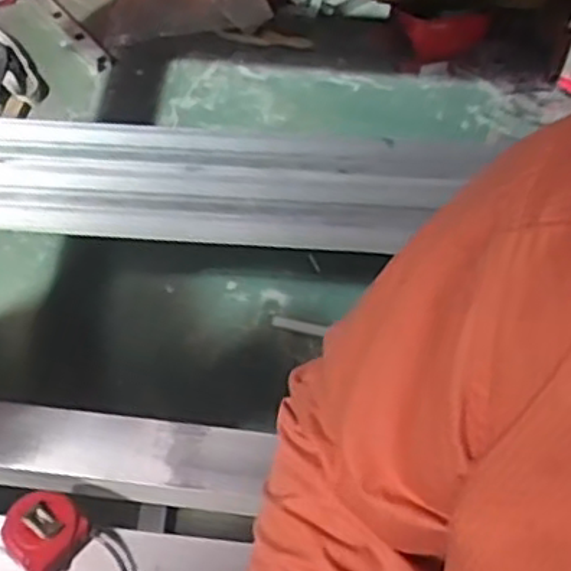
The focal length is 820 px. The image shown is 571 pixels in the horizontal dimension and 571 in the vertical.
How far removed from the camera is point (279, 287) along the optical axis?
5.534 ft

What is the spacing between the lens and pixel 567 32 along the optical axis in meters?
2.690

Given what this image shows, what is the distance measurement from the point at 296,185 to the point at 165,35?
4.461 ft

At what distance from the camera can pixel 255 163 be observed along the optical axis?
1073mm

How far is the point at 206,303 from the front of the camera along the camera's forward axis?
1640 mm

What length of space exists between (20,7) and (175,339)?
1.302 m

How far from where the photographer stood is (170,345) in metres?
1.591

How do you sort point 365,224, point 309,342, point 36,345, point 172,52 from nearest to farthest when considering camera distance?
point 365,224 → point 36,345 → point 309,342 → point 172,52

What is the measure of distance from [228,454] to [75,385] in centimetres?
79.5

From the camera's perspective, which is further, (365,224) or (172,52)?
(172,52)

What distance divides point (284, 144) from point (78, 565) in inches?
23.91

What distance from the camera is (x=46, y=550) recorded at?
2.255ft

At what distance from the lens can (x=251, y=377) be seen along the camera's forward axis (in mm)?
1619

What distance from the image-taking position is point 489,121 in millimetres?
2262

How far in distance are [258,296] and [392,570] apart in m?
1.273

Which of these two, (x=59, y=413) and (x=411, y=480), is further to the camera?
(x=59, y=413)

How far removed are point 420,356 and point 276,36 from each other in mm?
2113

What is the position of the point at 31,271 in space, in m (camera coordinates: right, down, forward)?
(-0.546, -0.030, 1.723)

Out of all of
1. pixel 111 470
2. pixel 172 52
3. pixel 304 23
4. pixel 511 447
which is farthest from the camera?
pixel 304 23

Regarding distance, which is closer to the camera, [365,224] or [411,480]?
[411,480]

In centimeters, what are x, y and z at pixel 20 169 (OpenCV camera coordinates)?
(-34.2, -15.0, 104.1)

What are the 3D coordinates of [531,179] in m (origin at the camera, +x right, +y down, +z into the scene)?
(0.075, -0.032, 0.263)

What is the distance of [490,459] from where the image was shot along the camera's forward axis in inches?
10.52
